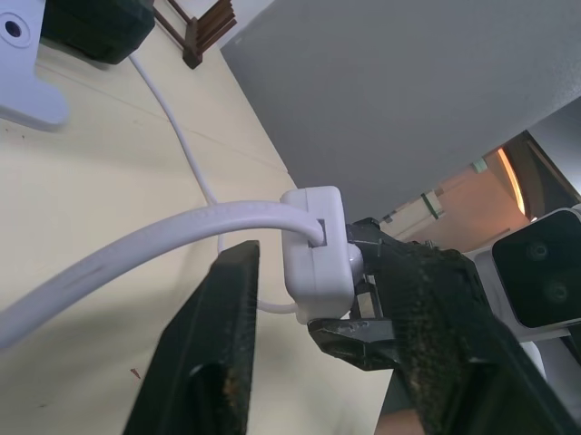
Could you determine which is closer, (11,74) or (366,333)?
(366,333)

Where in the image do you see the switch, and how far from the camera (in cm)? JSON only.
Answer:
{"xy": [317, 246], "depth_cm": 9.4}

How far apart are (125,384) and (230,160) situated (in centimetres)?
31.8

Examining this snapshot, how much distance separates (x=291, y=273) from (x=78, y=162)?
201 mm

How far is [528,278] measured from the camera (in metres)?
0.153

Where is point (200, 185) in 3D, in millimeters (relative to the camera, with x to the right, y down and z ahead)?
(-88, -33, 350)

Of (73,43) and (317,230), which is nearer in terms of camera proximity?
(317,230)

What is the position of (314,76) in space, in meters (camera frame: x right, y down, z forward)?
(0.050, -0.297, 0.743)

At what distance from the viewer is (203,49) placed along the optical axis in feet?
1.781

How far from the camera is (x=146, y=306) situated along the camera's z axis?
0.703 feet

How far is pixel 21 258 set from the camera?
167 millimetres

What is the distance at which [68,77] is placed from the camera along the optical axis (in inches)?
10.44

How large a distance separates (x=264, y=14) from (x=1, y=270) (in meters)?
0.730

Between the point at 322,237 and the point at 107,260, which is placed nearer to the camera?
the point at 107,260

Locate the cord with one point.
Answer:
(137, 246)

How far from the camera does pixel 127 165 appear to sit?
27.2 centimetres

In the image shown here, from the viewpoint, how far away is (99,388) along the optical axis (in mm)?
165

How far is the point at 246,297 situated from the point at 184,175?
287 mm

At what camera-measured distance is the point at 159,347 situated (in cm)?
6.6
